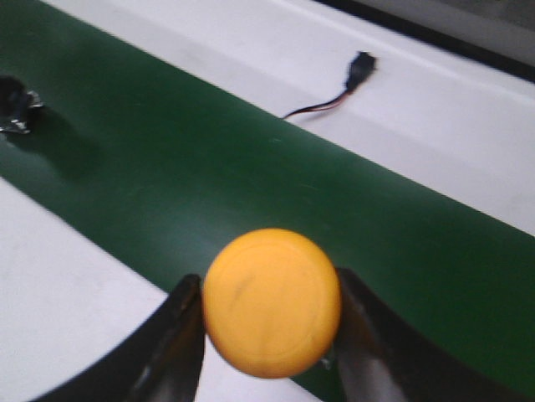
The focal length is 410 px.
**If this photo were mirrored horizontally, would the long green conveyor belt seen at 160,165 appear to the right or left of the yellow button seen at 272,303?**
right

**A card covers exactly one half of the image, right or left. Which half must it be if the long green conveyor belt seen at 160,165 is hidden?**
left

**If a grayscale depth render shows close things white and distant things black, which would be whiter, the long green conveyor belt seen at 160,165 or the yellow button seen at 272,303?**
the yellow button

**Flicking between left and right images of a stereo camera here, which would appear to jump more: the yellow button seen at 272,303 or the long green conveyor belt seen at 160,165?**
the yellow button

